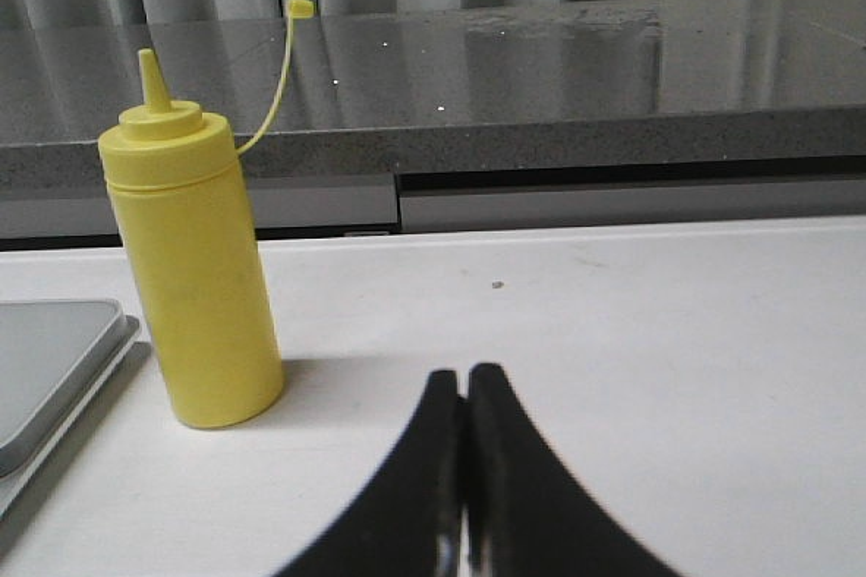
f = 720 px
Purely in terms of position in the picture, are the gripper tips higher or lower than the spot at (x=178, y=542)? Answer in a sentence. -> In the picture, the gripper tips appear higher than the spot at (x=178, y=542).
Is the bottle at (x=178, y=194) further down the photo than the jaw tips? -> No.
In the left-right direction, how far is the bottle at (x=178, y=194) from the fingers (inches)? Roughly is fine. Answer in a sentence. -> Laterally, the bottle at (x=178, y=194) lies away from the gripper tips by 5 inches left.
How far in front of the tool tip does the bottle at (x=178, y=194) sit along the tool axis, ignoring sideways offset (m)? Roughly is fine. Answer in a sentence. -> Looking down the gripper's axis, the fingertips are behind the bottle at (x=178, y=194) by 0.22 metres.
